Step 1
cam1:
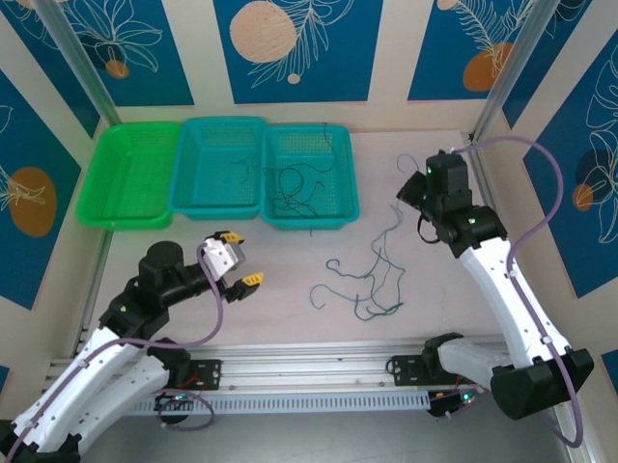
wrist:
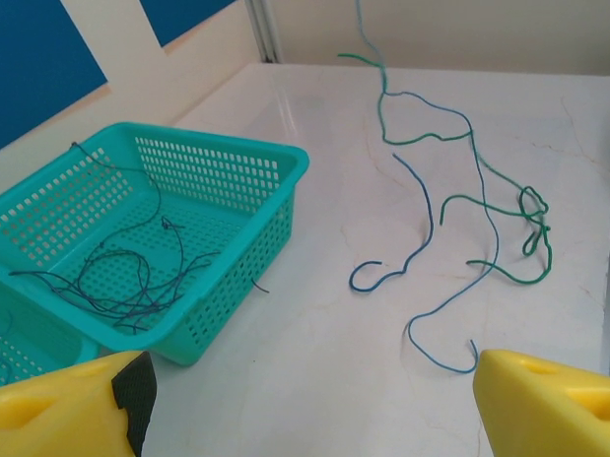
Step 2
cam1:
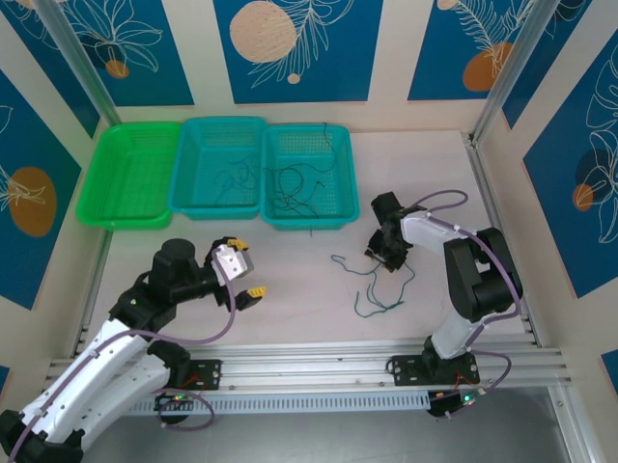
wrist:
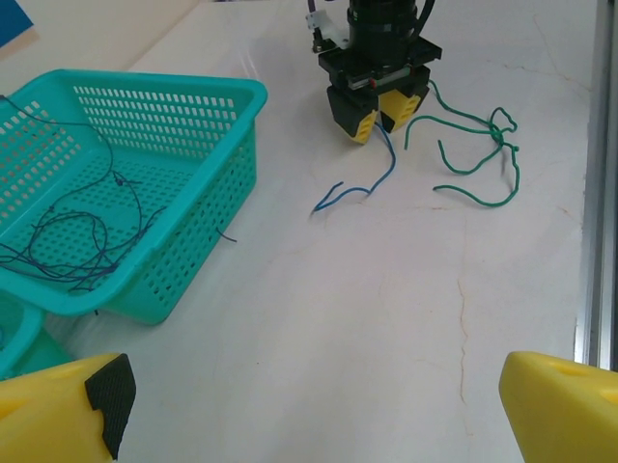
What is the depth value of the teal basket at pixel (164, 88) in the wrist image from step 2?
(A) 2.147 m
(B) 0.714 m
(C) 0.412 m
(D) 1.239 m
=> C
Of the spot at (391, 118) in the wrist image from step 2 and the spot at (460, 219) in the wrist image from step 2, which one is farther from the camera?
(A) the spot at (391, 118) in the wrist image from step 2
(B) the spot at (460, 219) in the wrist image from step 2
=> A
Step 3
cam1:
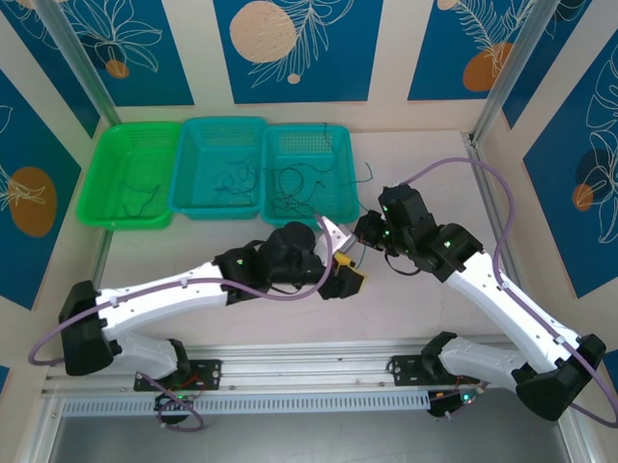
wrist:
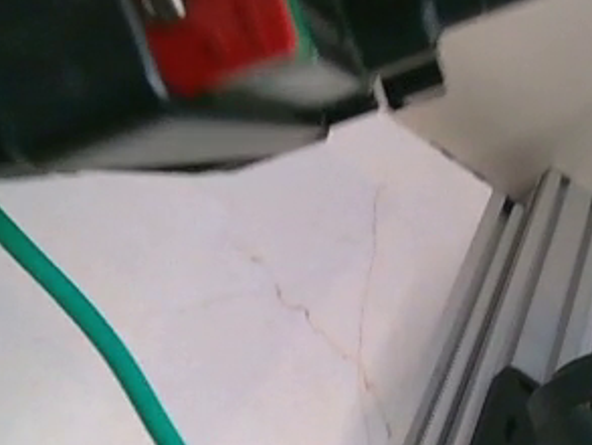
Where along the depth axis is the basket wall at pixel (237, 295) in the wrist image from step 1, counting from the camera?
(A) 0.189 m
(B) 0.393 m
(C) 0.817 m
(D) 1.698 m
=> B
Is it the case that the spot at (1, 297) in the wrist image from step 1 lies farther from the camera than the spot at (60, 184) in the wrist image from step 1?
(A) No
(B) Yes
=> A
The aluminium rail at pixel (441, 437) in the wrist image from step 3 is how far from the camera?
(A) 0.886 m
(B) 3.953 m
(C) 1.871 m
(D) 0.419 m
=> D
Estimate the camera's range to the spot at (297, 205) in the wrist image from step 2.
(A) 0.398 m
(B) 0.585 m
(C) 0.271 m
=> A
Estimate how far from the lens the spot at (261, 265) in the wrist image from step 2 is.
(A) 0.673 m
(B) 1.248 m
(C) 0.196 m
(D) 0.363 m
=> D
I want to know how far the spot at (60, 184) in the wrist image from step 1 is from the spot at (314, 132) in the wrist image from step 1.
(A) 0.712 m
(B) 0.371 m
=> B
